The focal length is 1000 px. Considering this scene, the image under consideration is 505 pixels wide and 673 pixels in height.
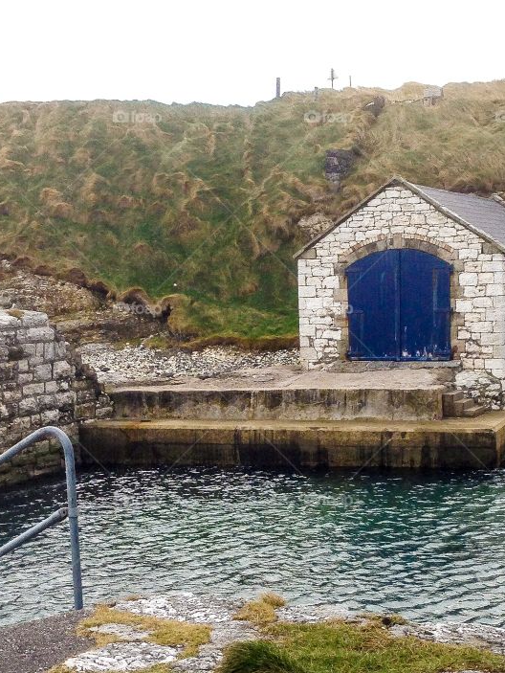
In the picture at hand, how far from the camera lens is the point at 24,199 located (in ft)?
134

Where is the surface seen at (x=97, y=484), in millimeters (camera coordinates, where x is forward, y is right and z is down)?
(22978, -3574, 3413)

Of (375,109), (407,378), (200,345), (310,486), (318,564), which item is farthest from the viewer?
(375,109)

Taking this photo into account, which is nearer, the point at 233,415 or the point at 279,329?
the point at 233,415

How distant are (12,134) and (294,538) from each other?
33.8 metres

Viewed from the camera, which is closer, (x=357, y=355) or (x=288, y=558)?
(x=288, y=558)

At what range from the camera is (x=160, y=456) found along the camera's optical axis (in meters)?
24.8

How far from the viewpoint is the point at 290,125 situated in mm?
45871

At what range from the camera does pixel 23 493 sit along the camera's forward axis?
22568 millimetres

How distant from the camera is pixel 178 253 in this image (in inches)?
1527

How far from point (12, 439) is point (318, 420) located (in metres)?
7.36

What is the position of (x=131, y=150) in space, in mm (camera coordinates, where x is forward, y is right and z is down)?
(44219, -5136, -7862)

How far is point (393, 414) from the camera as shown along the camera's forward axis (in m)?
23.7

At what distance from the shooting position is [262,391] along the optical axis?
24915 millimetres

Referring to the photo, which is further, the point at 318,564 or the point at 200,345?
the point at 200,345

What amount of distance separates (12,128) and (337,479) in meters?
30.8

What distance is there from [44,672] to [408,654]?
113 inches

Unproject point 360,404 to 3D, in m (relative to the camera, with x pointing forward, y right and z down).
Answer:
(23.92, 2.59, 1.63)

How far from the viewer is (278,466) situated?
2329 cm

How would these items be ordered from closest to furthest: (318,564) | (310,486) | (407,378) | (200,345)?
(318,564) < (310,486) < (407,378) < (200,345)

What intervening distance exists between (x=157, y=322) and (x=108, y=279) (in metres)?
2.98

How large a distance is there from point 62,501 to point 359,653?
1476cm

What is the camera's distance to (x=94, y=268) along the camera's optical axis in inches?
1486
